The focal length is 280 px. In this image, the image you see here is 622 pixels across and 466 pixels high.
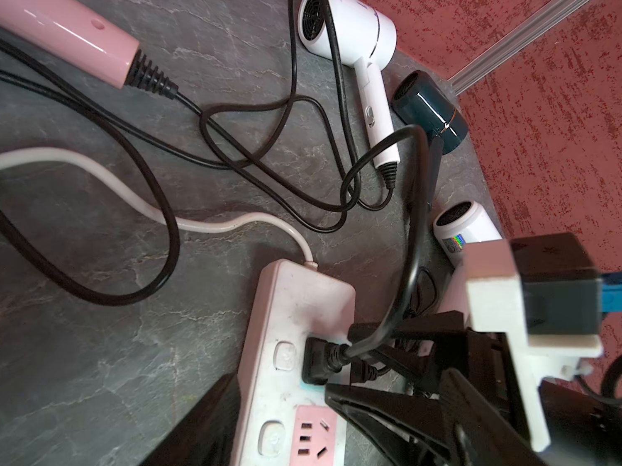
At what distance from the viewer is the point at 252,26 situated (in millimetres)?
301

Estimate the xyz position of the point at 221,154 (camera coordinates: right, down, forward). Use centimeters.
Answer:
(-6.9, -5.9, 22.9)

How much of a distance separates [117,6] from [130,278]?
0.194 metres

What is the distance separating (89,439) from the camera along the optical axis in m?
0.152

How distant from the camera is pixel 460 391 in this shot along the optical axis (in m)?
0.079

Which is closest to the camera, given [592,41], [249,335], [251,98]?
[249,335]

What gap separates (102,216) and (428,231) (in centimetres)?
36.1

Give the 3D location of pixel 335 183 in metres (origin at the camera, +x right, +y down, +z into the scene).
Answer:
(0.028, -0.051, 0.307)

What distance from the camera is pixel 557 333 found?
0.333 feet

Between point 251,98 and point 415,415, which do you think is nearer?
point 415,415

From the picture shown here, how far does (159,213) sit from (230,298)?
0.072 meters

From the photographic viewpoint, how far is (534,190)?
22.45 inches

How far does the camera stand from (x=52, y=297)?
16.0cm

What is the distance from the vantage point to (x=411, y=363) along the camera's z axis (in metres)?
0.207

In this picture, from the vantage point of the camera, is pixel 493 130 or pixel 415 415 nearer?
pixel 415 415

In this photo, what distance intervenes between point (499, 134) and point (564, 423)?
655 millimetres

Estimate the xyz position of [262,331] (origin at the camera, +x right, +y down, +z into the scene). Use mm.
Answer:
(-30, 59, 186)

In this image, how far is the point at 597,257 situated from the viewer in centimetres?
49.4

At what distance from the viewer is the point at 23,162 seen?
0.160 meters

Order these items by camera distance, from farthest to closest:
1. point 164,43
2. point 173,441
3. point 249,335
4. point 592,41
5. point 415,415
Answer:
point 592,41, point 164,43, point 249,335, point 415,415, point 173,441

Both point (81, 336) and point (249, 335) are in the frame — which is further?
point (249, 335)

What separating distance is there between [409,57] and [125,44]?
1.666 ft
